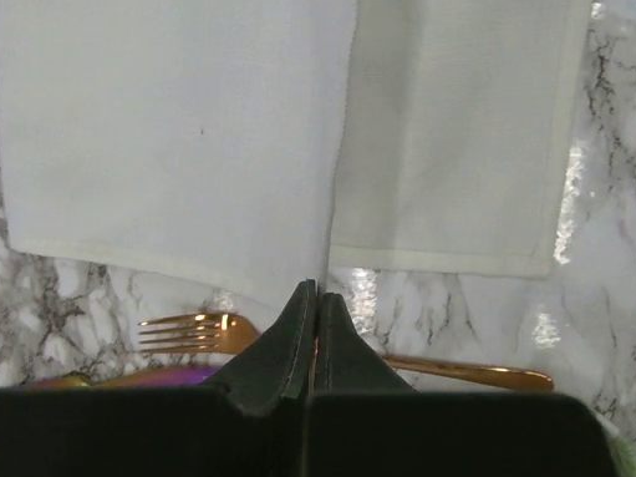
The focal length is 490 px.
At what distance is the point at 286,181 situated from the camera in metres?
0.23

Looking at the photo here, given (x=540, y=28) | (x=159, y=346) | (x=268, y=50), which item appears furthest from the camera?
(x=159, y=346)

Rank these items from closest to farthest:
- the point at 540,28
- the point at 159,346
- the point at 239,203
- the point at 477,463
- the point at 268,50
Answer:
the point at 477,463
the point at 540,28
the point at 268,50
the point at 239,203
the point at 159,346

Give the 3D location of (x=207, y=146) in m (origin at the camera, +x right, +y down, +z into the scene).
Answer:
(-0.053, -0.045, 0.240)

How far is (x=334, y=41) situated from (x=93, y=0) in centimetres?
12.2

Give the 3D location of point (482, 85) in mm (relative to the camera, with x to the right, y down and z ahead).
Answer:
(72, -67, 211)

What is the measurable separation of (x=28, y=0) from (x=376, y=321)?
0.776 feet

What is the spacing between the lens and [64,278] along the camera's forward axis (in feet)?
0.94

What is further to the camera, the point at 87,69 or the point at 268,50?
the point at 87,69

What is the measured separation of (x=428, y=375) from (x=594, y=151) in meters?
0.13

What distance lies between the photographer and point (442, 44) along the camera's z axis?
8.27 inches

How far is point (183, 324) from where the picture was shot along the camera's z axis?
0.897 feet

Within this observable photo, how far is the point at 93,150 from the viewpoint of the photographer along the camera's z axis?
0.26 meters

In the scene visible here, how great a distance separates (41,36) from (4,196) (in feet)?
0.30

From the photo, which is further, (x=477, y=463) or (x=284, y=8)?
(x=284, y=8)

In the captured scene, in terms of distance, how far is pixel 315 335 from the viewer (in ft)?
0.35

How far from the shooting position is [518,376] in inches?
9.31

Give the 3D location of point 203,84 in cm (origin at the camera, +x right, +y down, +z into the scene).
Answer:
(-5.4, -7.3, 23.4)

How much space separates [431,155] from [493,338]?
0.315 ft

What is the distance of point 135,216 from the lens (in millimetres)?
262

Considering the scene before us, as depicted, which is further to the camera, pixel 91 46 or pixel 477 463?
pixel 91 46

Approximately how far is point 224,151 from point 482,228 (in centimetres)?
12.9

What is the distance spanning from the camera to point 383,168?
0.23 meters
